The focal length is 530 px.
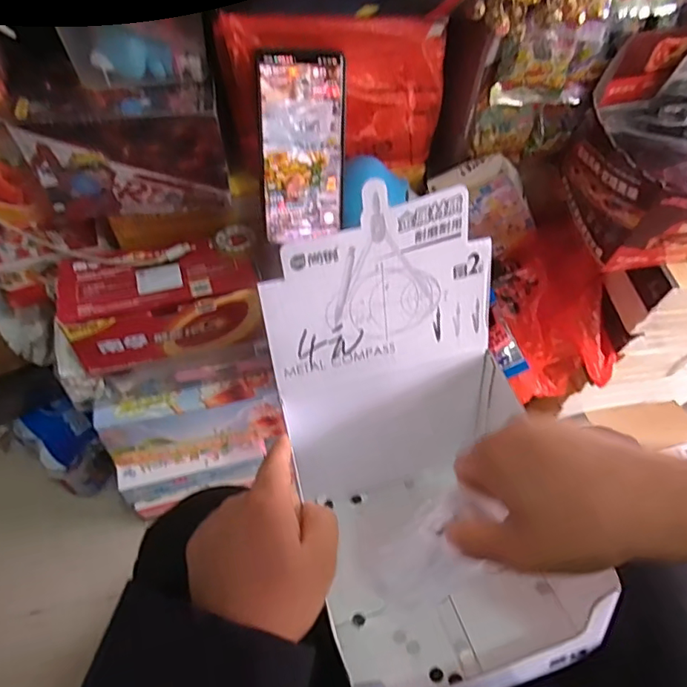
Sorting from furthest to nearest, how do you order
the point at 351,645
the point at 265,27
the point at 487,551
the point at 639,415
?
the point at 639,415 → the point at 265,27 → the point at 351,645 → the point at 487,551

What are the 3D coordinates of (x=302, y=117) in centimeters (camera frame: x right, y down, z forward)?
(-3.5, -19.4, 45.8)

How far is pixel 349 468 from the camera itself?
476 mm

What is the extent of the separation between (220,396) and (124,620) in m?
0.347

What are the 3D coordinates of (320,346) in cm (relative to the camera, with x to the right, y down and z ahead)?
(-1.7, 0.2, 38.4)

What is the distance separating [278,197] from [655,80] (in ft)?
1.183

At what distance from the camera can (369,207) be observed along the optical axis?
0.346 metres

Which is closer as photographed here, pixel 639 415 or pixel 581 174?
pixel 581 174

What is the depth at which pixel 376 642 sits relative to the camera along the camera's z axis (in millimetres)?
384

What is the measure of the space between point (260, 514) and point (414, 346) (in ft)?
0.573

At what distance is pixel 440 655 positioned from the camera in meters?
0.372

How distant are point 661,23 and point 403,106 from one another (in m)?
0.232

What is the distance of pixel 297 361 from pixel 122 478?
1.252 ft

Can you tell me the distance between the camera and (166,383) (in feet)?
2.009

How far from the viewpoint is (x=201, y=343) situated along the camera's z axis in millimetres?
569

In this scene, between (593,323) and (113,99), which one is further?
(593,323)

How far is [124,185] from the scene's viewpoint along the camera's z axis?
486 mm

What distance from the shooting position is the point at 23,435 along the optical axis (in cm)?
73.3

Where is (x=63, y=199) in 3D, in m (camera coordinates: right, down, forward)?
(-0.260, -0.133, 0.495)

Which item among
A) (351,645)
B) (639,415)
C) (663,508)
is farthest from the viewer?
(639,415)

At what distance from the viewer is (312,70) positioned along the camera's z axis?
44.5cm

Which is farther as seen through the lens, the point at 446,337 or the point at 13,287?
the point at 13,287

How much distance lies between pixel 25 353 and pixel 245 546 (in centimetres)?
51.0
